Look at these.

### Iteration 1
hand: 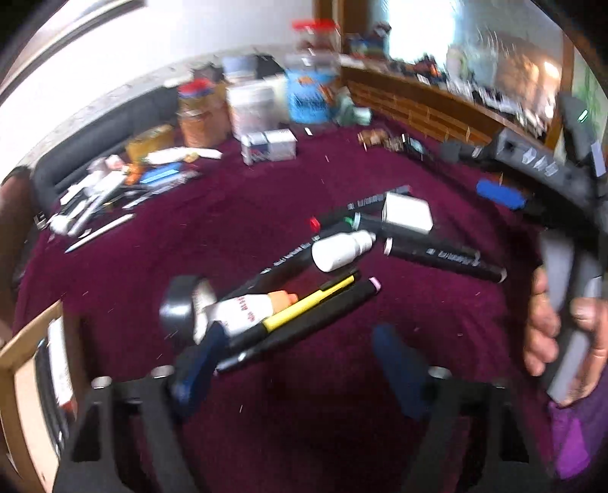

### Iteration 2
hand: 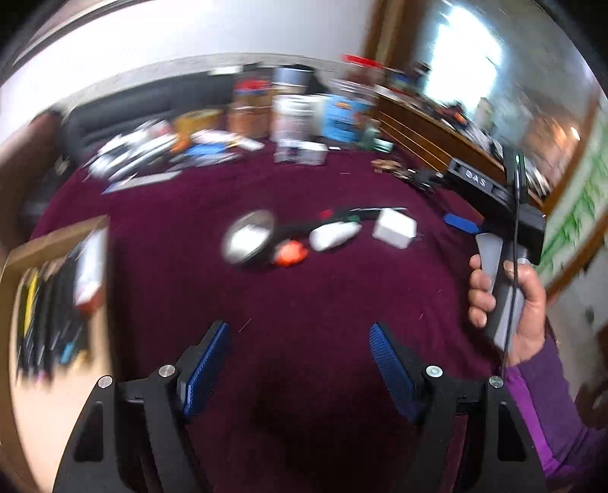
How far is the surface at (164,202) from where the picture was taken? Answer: 283 mm
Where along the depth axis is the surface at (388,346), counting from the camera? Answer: 91 mm
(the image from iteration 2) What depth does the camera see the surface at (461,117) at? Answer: 746 mm
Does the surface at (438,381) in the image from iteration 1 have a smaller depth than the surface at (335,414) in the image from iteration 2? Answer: yep
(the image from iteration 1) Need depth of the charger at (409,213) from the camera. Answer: 219 mm
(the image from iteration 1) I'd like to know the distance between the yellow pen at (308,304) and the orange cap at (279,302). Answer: 21 mm
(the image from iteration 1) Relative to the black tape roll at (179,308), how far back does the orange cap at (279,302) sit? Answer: 45 mm
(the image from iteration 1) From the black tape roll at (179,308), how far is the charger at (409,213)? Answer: 221 mm
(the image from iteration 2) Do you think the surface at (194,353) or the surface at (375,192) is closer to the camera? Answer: the surface at (194,353)
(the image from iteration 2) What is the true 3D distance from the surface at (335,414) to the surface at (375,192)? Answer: 341 mm
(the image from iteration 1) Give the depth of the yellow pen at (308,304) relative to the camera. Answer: 166 mm
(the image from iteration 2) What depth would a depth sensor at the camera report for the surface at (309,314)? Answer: 209 mm
